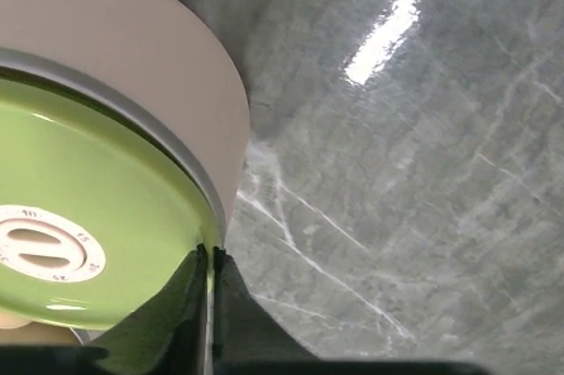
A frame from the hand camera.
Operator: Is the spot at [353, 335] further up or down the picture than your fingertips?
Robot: Down.
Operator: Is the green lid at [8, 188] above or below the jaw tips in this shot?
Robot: Above.
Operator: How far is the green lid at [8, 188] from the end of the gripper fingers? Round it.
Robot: About 6 cm.
